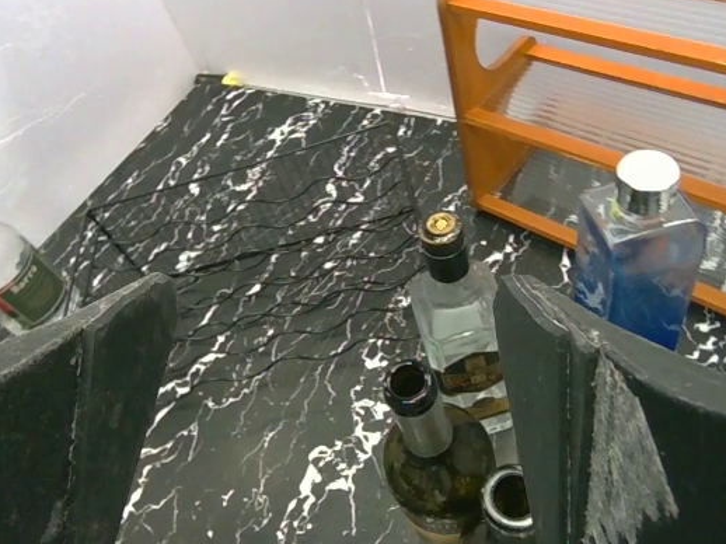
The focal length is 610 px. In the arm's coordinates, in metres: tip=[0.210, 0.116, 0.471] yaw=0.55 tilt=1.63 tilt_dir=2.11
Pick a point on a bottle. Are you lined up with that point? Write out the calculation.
Bottle: pixel (641, 229)
Going straight down, the gripper lands: below the picture
Error right in the picture ~ 0.131 m
Error up in the picture ~ 0.148 m
Picture right, in the arm's axes = (cos(yaw), sin(yaw)) = (cos(0.55), sin(0.55)) = (0.853, 0.523)
Picture up, in the arm's axes = (-sin(yaw), cos(yaw)) = (-0.523, 0.853)
Move = error right * picture right + error up * picture up = 0.131 * (0.853, 0.523) + 0.148 * (-0.523, 0.853) = (0.034, 0.195) m
Target = tip + move = (0.210, 0.116) + (0.034, 0.195) = (0.244, 0.311) m
Length of the move = sqrt(0.034**2 + 0.195**2) = 0.198 m
Lined up (within 0.02 m)? 0.198 >= 0.02, so no
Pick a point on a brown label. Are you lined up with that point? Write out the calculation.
Brown label: pixel (473, 375)
Going straight down, the gripper lands: below the picture
Error right in the picture ~ 0.014 m
Error up in the picture ~ 0.145 m
Picture right, in the arm's axes = (cos(yaw), sin(yaw)) = (cos(0.55), sin(0.55)) = (0.853, 0.523)
Picture up, in the arm's axes = (-sin(yaw), cos(yaw)) = (-0.523, 0.853)
Move = error right * picture right + error up * picture up = 0.014 * (0.853, 0.523) + 0.145 * (-0.523, 0.853) = (-0.064, 0.131) m
Target = tip + move = (0.210, 0.116) + (-0.064, 0.131) = (0.146, 0.247) m
Length of the move = sqrt((-0.064)**2 + 0.131**2) = 0.146 m
Lined up (within 0.02 m)? 0.146 >= 0.02, so no
